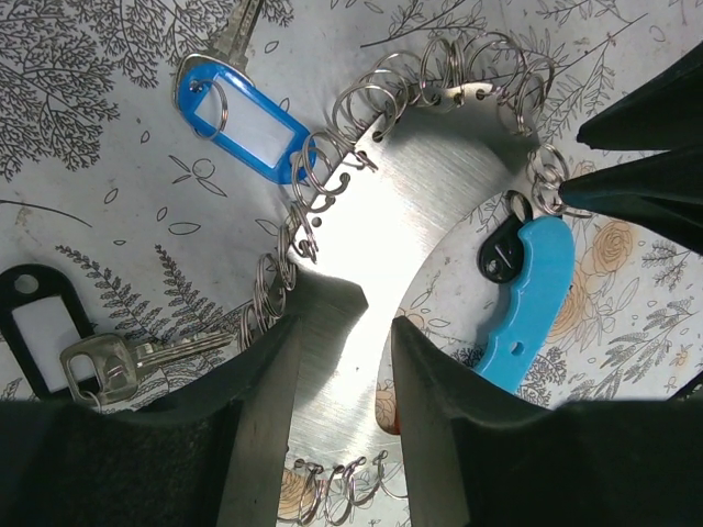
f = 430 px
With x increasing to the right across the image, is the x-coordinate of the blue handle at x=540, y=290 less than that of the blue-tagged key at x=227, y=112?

no

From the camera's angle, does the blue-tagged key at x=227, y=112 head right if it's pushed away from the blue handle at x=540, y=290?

no

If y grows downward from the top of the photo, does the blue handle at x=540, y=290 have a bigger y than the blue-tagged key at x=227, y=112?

yes

